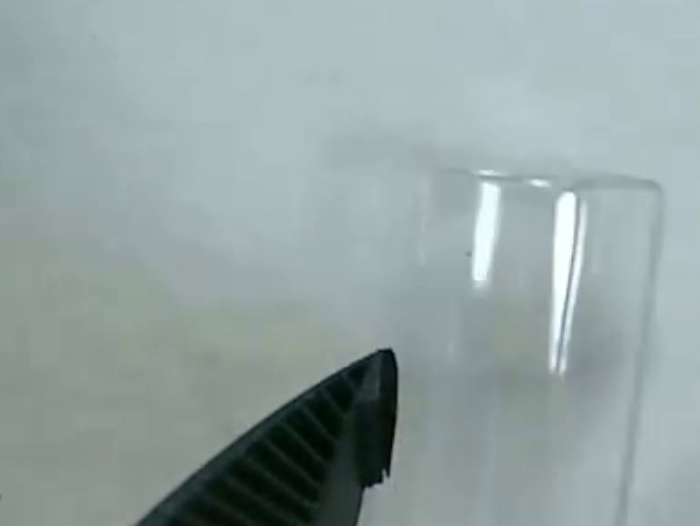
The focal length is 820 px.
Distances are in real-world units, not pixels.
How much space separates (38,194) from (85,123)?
0.016 m

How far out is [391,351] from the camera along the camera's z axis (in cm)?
14.5

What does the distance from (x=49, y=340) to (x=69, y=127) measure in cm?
4.0

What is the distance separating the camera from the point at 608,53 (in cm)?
13.8

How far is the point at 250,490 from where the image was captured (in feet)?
0.339

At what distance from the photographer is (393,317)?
5.89 inches

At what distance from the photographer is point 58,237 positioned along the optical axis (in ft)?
0.514

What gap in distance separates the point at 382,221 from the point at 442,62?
1.17 inches

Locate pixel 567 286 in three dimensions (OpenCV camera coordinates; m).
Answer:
(0.039, 0.004, 0.145)

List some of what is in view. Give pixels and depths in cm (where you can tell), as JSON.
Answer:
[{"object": "clear bottle", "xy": [536, 297]}, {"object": "white table", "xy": [76, 78], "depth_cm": 15.2}]

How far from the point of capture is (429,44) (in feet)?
0.468

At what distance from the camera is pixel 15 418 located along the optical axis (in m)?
0.163

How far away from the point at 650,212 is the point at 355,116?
0.055 m

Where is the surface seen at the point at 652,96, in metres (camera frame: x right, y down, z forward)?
(0.052, -0.029, 0.139)

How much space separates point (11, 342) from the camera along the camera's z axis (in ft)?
0.528
